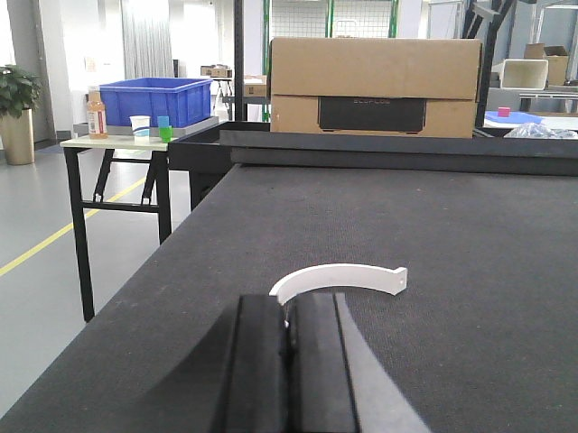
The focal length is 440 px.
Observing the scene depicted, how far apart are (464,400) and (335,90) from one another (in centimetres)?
82.4

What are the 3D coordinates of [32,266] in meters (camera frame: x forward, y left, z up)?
(2.369, 1.297, -0.379)

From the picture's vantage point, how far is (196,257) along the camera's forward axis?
22.65 inches

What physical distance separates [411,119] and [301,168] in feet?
0.92

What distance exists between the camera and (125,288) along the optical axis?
0.50m

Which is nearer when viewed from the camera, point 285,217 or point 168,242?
point 168,242

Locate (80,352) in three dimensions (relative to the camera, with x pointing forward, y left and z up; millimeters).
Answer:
(393, 173, -138)

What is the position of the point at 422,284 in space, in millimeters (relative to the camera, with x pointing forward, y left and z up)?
(502, -160, -101)

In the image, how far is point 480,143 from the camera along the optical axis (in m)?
1.01

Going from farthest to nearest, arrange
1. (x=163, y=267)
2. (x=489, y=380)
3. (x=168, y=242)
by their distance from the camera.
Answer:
(x=168, y=242) > (x=163, y=267) > (x=489, y=380)

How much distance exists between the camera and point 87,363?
14.83 inches

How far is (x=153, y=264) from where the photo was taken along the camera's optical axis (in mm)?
561

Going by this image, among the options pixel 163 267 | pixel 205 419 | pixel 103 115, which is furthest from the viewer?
pixel 103 115

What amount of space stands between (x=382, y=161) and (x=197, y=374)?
101.2 cm

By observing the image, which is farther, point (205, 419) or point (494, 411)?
point (494, 411)

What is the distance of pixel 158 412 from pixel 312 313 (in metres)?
0.04

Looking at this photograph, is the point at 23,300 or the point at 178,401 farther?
the point at 23,300

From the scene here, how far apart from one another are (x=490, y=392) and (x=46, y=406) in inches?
12.92

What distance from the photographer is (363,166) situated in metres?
1.06

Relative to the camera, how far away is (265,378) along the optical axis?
8.0cm

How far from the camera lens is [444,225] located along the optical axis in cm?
69.2

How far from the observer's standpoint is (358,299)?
46.7 cm

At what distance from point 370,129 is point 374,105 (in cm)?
5.7
